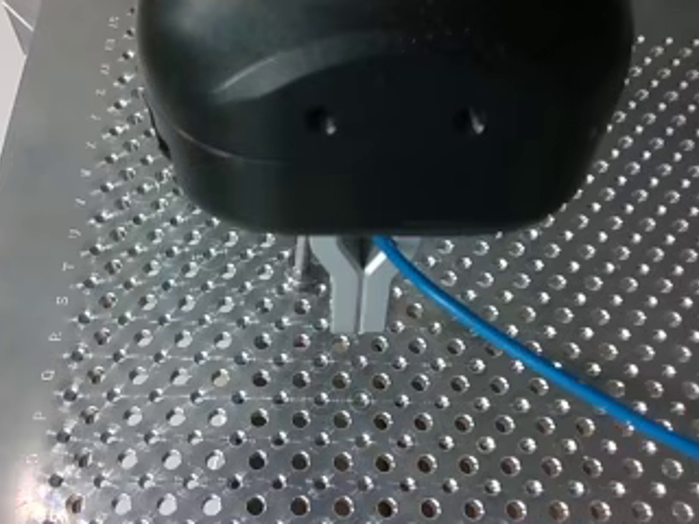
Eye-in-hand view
Query: please estimate depth for pixel (625, 487)
Roughly is fine.
Result: approx. 32cm
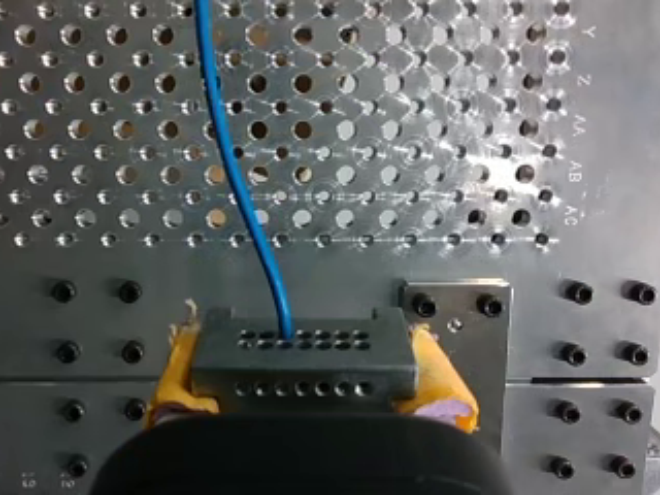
Query: please estimate depth for pixel (372, 126)
Roughly is fine.
Result: approx. 28cm
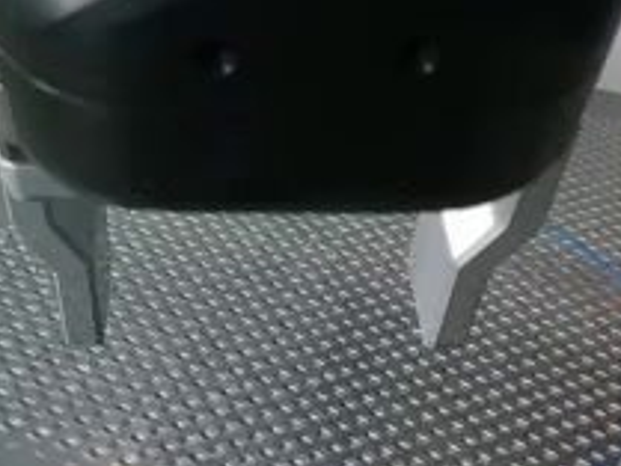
Query: please estimate depth for pixel (369, 402)
Roughly is fine.
Result: approx. 62cm
